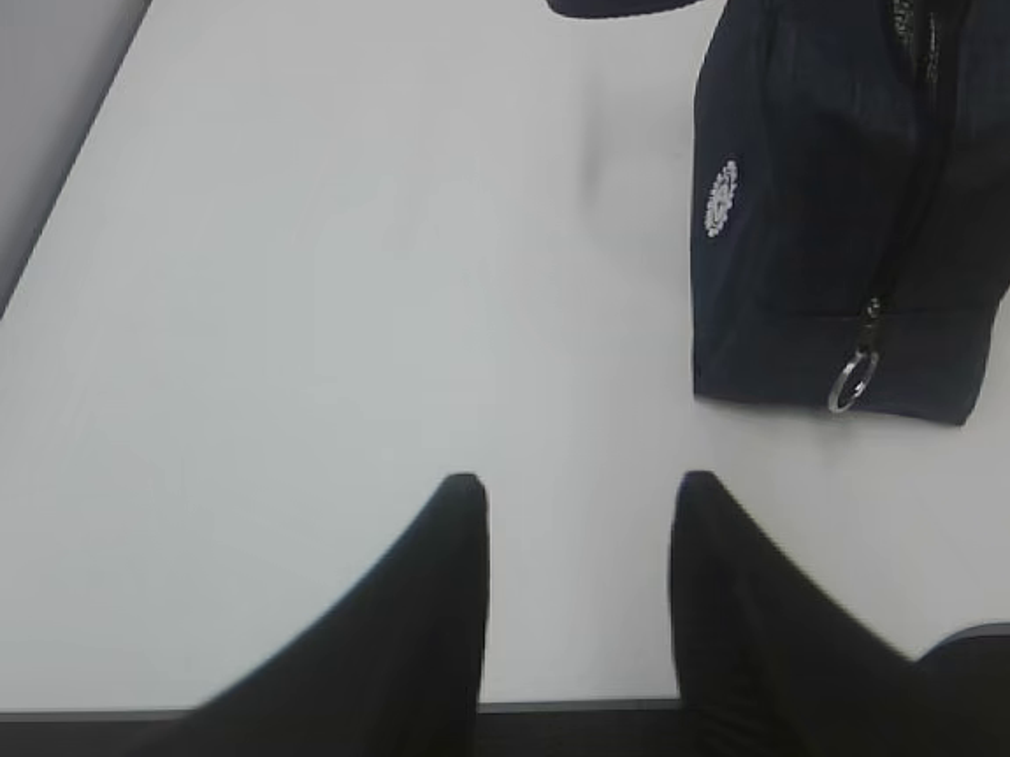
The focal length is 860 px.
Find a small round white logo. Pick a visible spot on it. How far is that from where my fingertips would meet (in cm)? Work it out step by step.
Where the fingertips would meet: pixel (581, 561), depth ~ 12.0 cm
Small round white logo: pixel (721, 201), depth ~ 39.9 cm
Ahead = object depth - fingertip depth = 39.9 - 12.0 = 27.9 cm
Right of the fingertips ~ 7.1 cm
Down from the fingertips ~ -8.4 cm
Total distance = sqrt(ahead**2 + right**2 + down**2) = sqrt(27.9**2 + 7.1**2 + (-8.4)**2) = 30.0 cm
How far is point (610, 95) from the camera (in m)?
0.554
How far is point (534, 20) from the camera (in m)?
0.610
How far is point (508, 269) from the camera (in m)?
0.473
